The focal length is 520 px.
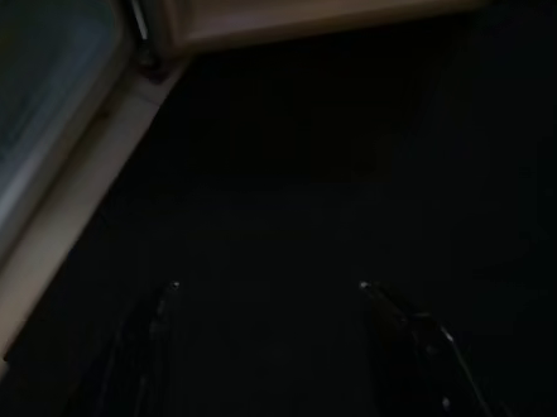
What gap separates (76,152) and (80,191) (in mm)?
56

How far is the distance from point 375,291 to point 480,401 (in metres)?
0.04

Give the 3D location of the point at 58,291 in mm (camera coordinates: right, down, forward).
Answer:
(-259, 98, 587)

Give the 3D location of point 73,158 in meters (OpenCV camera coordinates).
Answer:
(-0.265, -0.065, 0.651)

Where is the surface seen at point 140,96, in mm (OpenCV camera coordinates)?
(-186, -150, 685)

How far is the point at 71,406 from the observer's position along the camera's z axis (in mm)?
71

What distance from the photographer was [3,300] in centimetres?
57.8

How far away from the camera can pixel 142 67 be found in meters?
0.69

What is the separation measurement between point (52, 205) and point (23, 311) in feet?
0.45

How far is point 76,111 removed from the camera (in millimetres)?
623

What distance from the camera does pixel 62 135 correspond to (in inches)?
24.11

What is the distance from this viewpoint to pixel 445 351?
0.09 metres

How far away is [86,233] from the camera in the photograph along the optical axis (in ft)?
2.02

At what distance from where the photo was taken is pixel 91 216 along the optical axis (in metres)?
0.62

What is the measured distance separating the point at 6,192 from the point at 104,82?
18.3 centimetres

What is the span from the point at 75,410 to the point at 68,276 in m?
0.57

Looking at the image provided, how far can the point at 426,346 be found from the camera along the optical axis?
85 mm
